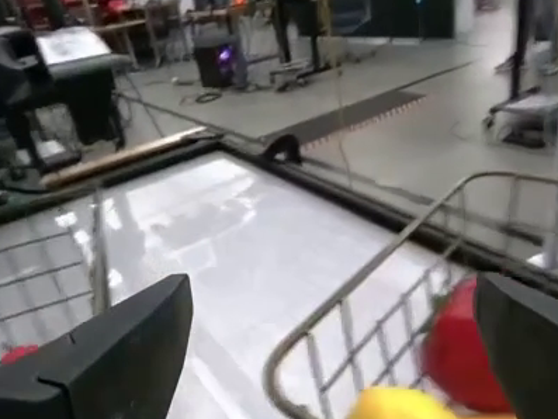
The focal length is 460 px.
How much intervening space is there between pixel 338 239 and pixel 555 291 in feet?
0.688

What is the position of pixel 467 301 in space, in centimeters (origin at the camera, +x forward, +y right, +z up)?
(23.8, 10.0, -4.9)

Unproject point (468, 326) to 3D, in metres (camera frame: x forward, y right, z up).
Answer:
(0.228, 0.096, -0.060)

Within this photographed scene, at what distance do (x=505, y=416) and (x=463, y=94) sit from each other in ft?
13.047

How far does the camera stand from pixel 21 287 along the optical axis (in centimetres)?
50.1

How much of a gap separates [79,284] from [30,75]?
0.749 feet

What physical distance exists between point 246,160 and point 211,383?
458mm

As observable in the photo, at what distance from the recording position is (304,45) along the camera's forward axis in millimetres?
5398

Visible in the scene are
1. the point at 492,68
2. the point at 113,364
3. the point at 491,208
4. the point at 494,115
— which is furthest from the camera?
the point at 492,68

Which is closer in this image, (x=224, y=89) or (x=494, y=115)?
(x=494, y=115)

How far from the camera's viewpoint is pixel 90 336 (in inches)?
2.92

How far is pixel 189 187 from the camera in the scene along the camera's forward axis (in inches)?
27.14

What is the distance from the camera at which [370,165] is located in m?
2.788

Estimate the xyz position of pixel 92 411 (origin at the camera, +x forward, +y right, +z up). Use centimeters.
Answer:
(6.6, -2.7, -2.9)

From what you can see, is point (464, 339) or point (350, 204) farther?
point (350, 204)

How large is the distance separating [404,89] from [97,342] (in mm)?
4449

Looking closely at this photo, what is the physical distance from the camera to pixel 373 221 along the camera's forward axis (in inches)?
20.02

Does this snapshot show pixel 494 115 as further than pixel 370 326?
Yes

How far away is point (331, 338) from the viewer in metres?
0.357

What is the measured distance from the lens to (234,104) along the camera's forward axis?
4.607 m

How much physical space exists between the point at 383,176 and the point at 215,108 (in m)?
2.462

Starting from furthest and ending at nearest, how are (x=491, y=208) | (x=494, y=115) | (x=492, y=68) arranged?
1. (x=492, y=68)
2. (x=494, y=115)
3. (x=491, y=208)

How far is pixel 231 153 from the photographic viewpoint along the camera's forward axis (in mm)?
789
